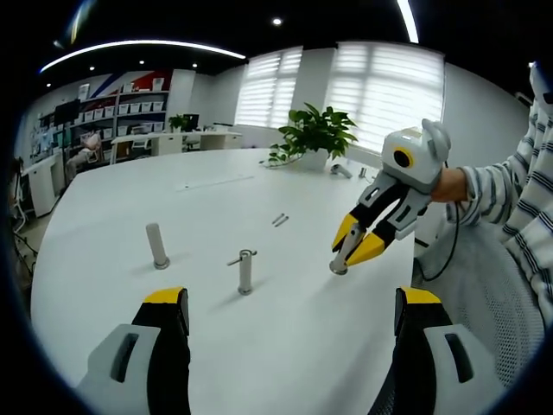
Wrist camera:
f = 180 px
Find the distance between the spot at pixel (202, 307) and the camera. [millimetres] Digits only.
174
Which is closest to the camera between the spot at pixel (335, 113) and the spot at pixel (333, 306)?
spot at pixel (333, 306)
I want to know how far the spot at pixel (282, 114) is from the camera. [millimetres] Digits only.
3056
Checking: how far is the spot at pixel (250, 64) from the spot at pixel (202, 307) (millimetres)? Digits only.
4851
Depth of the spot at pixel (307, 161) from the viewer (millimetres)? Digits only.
931
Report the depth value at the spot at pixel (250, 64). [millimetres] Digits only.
3273
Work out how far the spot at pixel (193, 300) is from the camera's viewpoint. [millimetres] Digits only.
179
